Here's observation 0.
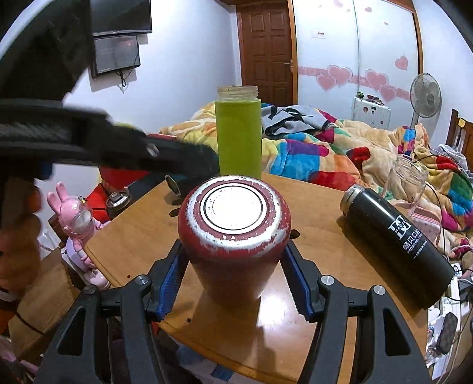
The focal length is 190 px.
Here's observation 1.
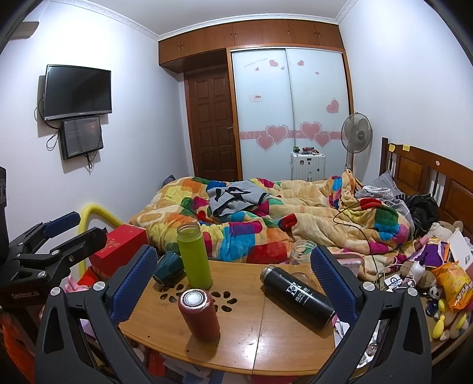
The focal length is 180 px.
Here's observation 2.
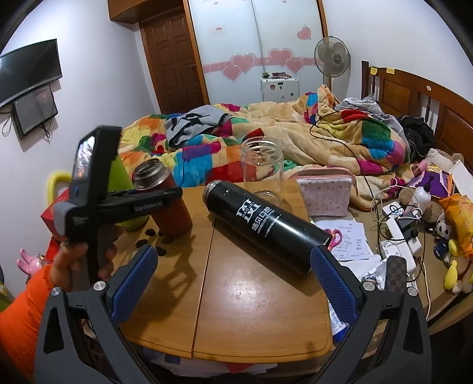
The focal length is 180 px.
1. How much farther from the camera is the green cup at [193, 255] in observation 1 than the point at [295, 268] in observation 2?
20 cm
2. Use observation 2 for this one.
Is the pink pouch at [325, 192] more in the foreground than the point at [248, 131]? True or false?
true
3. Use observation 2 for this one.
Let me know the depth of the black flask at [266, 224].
around 22 cm
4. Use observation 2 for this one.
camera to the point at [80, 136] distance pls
around 118 cm
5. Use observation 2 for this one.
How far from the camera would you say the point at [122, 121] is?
around 182 cm
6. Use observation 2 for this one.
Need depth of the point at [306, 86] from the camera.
around 179 cm
